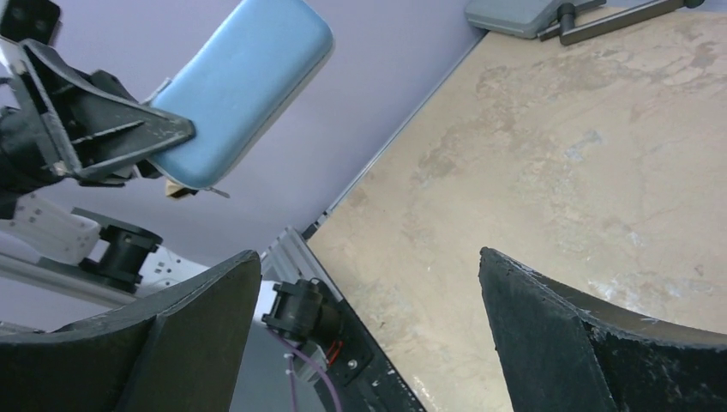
- How much more remote from the camera is pixel <483, 244> than the pouch near <243, 86>? Tell me briefly.
- by 29.6 cm
- From where the camera sits, does pixel <189, 384> lie nearer than pixel <385, 145>?
- yes
- Camera-to-pixel <66, 51> range? Tell me briefly.
- Depth: 54.9 cm.
- I wonder if pixel <201, 340> is further away from the camera than pixel <234, 88>.
- no
- What depth would a depth sensor at the camera report for pixel <628, 264>? Tell me briefly.
- Looks like 44.6 cm.
